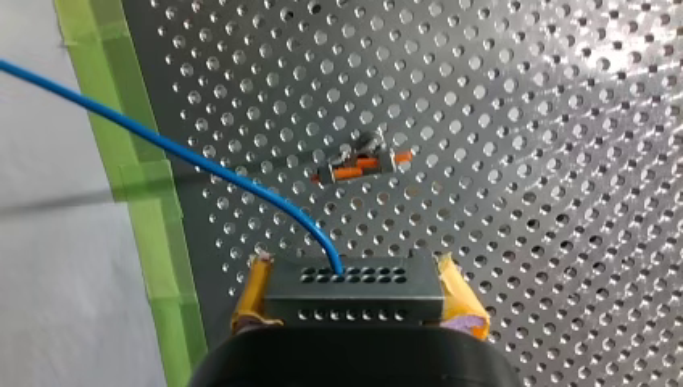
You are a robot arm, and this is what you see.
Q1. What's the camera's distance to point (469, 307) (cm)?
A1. 11.3 centimetres.

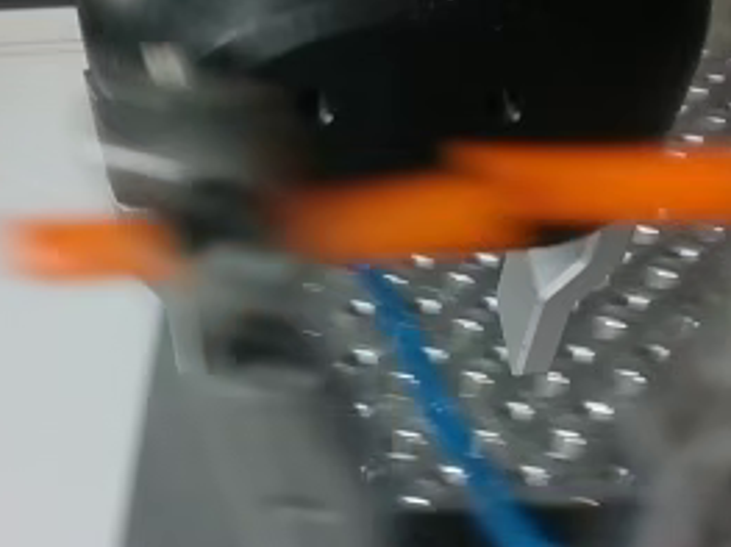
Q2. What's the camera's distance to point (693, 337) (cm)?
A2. 24.6 centimetres.

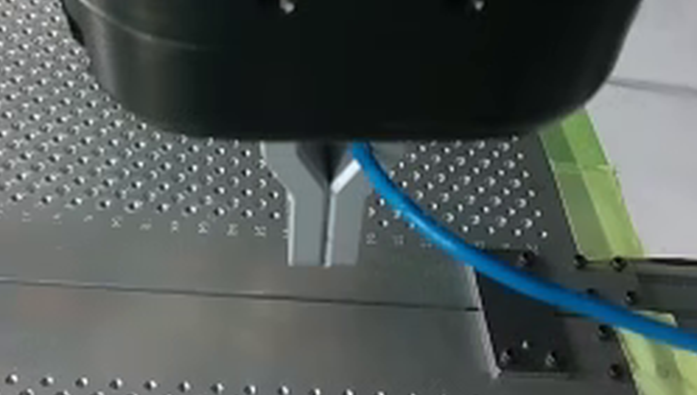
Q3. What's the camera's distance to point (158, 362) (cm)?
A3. 50.6 centimetres.

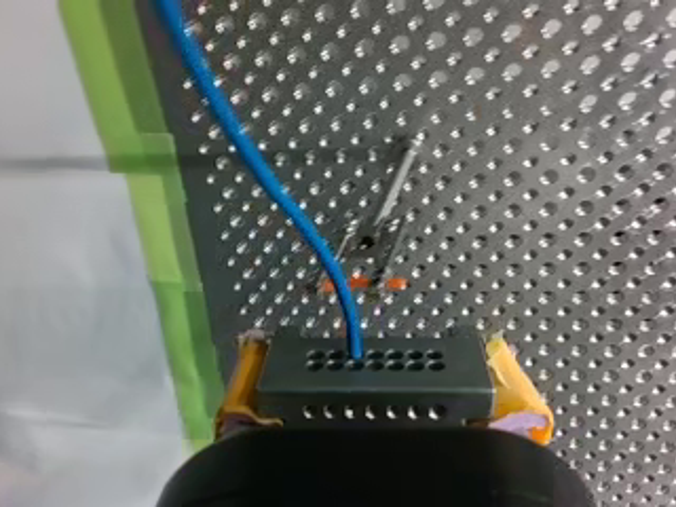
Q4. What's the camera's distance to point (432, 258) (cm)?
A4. 40.9 centimetres.

